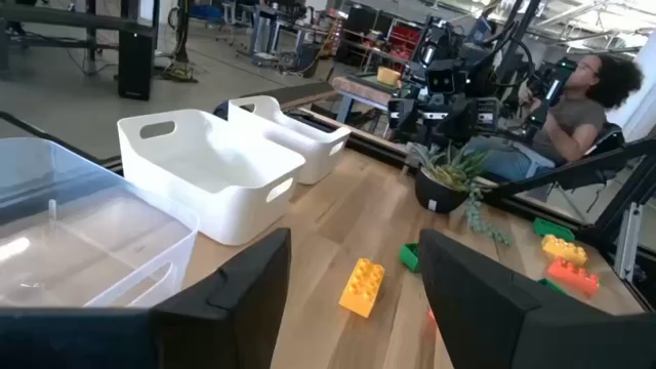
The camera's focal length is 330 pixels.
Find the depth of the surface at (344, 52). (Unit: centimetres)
405.1 cm

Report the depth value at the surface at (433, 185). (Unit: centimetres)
57.2 cm

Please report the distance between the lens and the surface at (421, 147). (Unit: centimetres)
62.3 cm

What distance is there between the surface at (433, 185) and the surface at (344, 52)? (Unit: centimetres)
384.9 cm

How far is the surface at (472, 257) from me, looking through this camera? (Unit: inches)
3.3 in

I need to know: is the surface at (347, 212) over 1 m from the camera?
no

